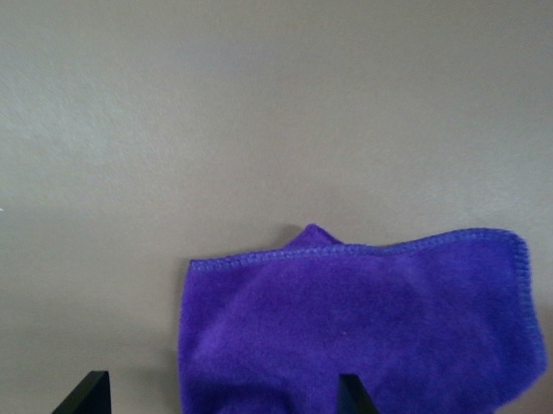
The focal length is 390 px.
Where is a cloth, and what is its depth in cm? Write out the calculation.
Position in the image: (428, 316)
Endpoints: (180, 375), (534, 313)
Apparent size = sqrt((534 - 180)^2 + (375 - 313)^2) = 359 px
Actual size: about 18.3 cm
Distance = focal length * actual size / apparent size = 390 * 18.3 / 359 = 19.9 cm
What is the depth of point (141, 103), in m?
0.196
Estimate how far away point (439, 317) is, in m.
0.191
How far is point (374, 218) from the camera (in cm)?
20.4
